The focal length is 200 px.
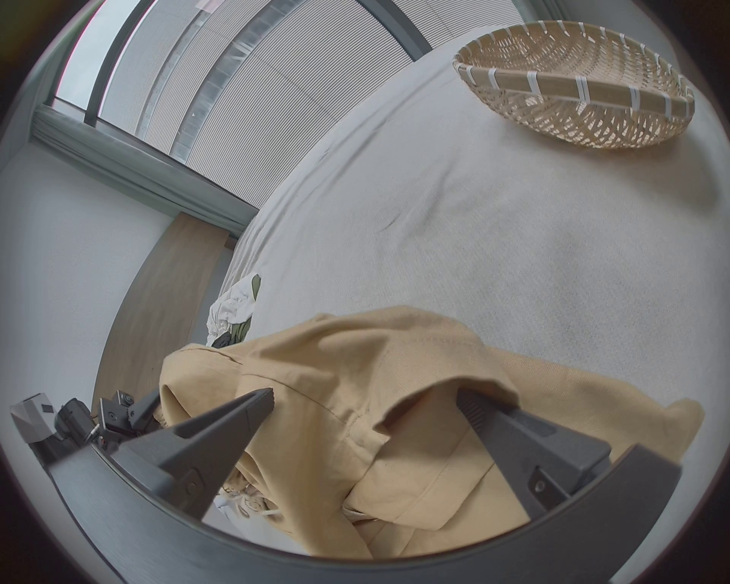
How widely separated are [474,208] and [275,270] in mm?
413

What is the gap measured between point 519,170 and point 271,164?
50.80 inches

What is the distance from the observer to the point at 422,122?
25.7cm

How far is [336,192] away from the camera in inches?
13.96

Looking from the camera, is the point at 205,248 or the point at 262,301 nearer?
the point at 262,301

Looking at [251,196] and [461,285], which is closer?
[461,285]

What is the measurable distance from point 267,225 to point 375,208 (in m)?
0.595

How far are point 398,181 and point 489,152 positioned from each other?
117 millimetres

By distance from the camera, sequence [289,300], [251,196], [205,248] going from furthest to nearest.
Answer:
[251,196]
[205,248]
[289,300]

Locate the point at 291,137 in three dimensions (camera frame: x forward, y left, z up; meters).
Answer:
(0.894, 0.408, 0.866)

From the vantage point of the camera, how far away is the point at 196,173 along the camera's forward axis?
889 mm

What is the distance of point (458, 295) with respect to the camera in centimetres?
13.6

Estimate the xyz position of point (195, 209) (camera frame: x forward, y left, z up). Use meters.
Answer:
(0.957, 1.076, 0.529)

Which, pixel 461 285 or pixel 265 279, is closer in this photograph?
pixel 461 285

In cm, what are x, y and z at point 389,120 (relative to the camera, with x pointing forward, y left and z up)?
(34.4, -5.5, 37.3)

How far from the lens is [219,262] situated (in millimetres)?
1098

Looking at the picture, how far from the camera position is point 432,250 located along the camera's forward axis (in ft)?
0.542

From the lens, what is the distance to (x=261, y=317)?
0.392 meters

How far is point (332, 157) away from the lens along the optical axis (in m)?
0.477

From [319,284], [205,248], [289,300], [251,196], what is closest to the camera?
[319,284]

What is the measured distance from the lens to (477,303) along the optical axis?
12.4cm

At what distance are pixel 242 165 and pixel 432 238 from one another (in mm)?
1333

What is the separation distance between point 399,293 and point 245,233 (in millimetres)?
1236
